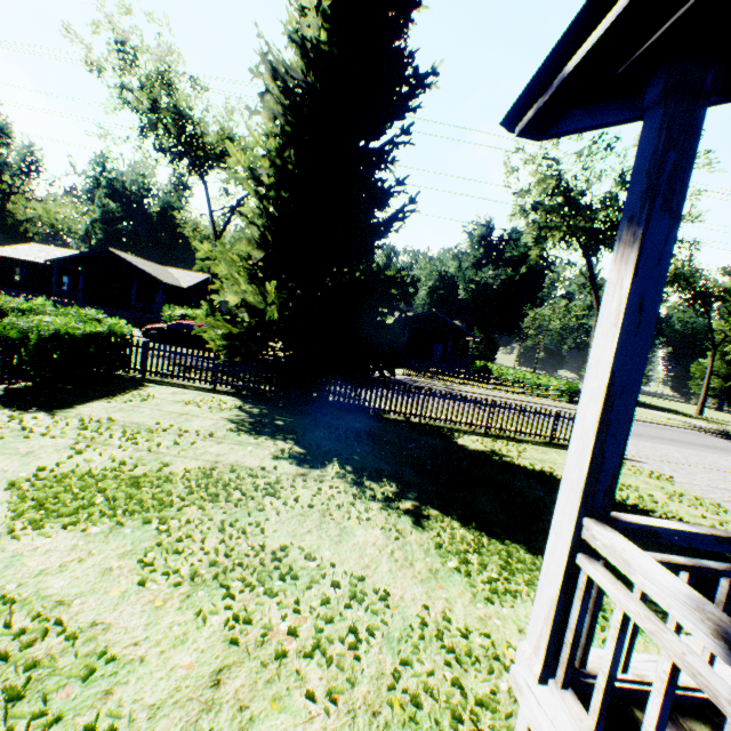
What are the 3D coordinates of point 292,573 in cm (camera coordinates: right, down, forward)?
(-82, 235, 412)

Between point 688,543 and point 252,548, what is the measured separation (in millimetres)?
4231

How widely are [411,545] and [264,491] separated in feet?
8.31

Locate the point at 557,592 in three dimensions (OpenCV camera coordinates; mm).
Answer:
(1084, 1277, 2059)

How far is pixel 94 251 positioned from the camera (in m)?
34.5

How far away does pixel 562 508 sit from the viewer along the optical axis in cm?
214

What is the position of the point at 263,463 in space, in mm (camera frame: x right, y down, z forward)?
(-2028, 1937, 7250)

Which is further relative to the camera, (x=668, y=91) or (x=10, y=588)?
(x=10, y=588)

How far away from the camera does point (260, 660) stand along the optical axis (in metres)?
3.05

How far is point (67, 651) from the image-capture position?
9.46 ft

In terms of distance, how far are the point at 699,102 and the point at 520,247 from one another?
54885 millimetres

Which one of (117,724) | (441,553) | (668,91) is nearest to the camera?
(668,91)

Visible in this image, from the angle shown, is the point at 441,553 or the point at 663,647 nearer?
the point at 663,647

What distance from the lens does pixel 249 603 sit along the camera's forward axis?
3674 millimetres

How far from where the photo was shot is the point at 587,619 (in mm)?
2172

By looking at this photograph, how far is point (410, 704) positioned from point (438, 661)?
537 millimetres

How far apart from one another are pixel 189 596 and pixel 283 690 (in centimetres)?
137

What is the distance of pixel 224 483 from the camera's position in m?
5.97

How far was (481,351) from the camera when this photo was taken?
66875mm

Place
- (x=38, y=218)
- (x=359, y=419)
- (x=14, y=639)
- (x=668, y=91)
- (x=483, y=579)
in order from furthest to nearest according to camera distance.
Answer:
(x=38, y=218) → (x=359, y=419) → (x=483, y=579) → (x=14, y=639) → (x=668, y=91)

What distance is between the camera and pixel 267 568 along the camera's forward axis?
4.15 meters

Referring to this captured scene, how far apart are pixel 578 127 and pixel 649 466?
566 inches

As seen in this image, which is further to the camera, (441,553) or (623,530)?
(441,553)
